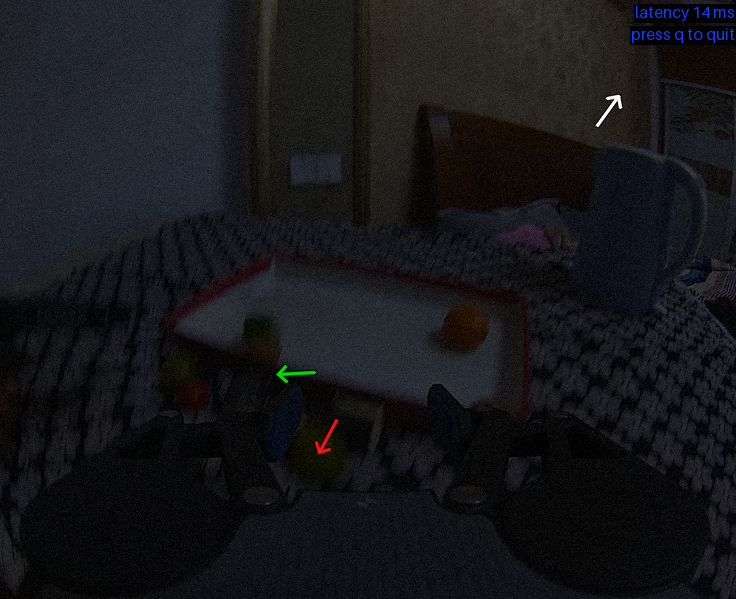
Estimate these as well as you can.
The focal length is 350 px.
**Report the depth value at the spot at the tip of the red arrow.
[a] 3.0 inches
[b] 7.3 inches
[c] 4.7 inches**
b

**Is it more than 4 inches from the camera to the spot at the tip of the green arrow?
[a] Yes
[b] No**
a

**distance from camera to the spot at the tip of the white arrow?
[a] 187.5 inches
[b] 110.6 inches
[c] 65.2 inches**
c

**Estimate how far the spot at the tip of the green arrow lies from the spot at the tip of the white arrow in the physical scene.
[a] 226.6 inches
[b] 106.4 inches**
b

